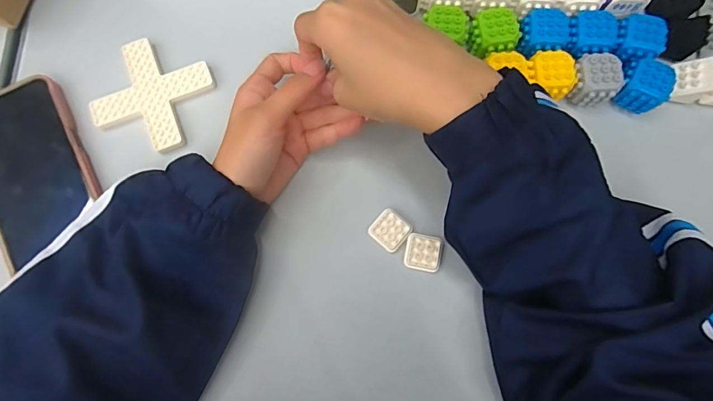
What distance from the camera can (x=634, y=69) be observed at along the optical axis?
0.329 meters

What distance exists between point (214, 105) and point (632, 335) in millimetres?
344

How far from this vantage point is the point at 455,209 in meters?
0.239

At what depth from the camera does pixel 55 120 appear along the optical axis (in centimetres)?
34.8

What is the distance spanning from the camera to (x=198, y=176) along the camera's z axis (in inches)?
11.63

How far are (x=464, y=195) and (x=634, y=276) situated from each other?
0.111 meters

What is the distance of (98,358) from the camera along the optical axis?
0.264 meters

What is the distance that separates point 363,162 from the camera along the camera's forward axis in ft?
1.140

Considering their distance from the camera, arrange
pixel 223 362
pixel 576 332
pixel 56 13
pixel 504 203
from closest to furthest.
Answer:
pixel 504 203, pixel 576 332, pixel 223 362, pixel 56 13

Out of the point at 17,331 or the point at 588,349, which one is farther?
the point at 17,331

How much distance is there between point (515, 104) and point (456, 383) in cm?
21.4

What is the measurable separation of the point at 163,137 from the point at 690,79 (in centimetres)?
43.4

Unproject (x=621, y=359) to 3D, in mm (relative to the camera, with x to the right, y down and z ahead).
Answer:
(148, 89, 231)

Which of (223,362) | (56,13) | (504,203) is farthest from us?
(56,13)

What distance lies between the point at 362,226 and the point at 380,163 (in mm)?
54

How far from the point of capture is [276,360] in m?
0.319

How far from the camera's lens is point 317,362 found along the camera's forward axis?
1.052ft

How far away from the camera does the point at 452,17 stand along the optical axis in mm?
336

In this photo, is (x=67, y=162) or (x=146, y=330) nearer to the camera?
(x=146, y=330)

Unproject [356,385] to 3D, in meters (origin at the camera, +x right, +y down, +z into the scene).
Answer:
(0.000, 0.142, 0.319)

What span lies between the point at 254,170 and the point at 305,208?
0.214ft

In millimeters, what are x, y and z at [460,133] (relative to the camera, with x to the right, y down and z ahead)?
(55, -35, 217)

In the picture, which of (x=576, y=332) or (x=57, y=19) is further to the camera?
(x=57, y=19)
